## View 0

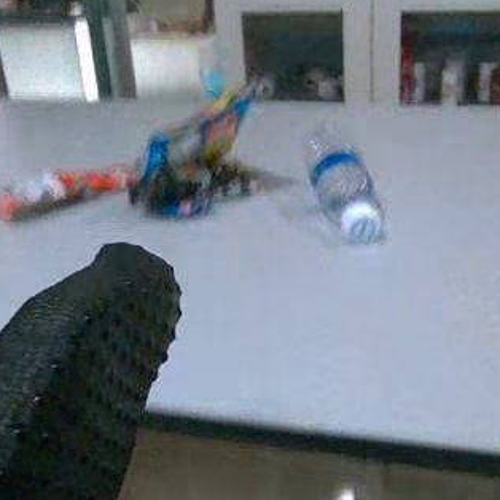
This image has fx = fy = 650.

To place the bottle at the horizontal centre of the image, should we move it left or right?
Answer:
Left
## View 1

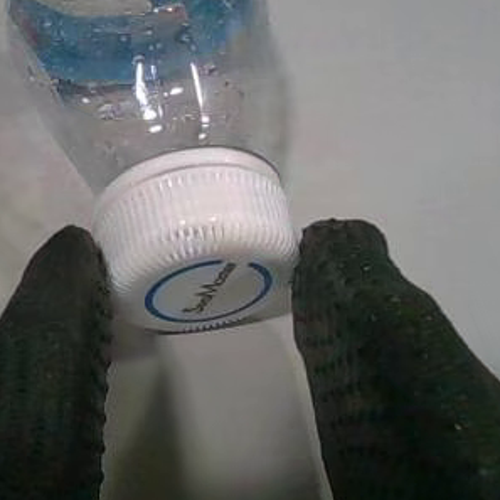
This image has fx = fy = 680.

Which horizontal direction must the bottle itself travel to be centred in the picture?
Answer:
Right
